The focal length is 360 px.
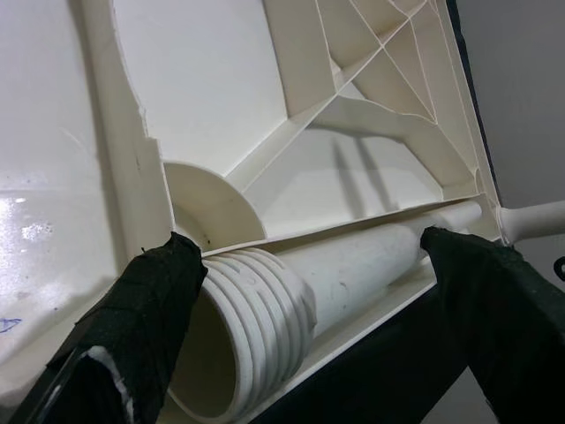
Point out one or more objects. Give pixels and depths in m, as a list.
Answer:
- loose table leg (291,301): 0.108 m

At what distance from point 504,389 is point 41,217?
12.6 cm

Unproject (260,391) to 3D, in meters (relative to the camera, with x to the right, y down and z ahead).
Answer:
(-0.006, 0.048, 0.095)

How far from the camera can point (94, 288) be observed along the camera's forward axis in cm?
11.5

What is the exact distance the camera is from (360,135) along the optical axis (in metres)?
0.256

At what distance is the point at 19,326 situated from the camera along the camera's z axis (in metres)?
0.097

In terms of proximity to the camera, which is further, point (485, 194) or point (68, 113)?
point (485, 194)

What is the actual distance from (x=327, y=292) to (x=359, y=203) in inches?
4.61

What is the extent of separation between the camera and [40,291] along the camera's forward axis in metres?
0.103

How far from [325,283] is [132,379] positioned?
0.262ft

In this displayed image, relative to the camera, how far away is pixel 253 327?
3.73 inches

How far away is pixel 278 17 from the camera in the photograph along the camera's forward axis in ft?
0.684

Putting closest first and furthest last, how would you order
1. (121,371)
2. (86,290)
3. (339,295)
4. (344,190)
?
(121,371) < (86,290) < (339,295) < (344,190)

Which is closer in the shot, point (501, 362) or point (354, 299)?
point (501, 362)

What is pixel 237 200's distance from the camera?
0.137 metres

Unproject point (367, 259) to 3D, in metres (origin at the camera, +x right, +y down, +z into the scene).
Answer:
(0.037, 0.021, 0.156)

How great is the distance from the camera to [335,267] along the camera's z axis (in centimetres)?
14.1

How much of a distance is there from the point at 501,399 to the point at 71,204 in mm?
126
